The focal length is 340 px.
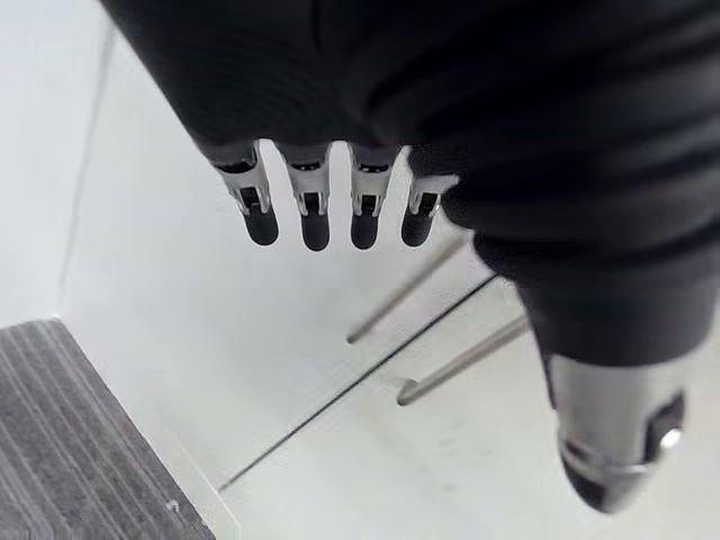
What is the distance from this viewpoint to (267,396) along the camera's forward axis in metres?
0.365

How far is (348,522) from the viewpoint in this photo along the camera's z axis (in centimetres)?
36.2

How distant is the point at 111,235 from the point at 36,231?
92 mm

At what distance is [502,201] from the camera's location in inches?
2.37

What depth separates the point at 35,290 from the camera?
50.8 cm

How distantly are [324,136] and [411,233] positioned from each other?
0.388 ft

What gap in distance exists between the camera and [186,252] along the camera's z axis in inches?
14.26

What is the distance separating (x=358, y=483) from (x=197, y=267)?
0.897ft

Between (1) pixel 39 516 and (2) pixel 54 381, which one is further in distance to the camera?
(2) pixel 54 381

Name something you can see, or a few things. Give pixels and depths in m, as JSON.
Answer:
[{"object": "floor", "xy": [68, 451], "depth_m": 0.489}]

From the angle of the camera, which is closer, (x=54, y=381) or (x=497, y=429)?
(x=497, y=429)

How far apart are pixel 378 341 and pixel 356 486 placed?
172 mm

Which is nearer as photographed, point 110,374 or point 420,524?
point 420,524

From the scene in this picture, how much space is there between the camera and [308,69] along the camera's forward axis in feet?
0.199

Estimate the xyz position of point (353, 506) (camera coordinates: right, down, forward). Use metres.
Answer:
(-0.017, 0.234, 0.349)

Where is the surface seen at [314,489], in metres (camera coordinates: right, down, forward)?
(-0.061, 0.232, 0.373)

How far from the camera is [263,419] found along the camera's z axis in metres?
0.380

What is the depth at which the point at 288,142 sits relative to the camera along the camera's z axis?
8.3 centimetres
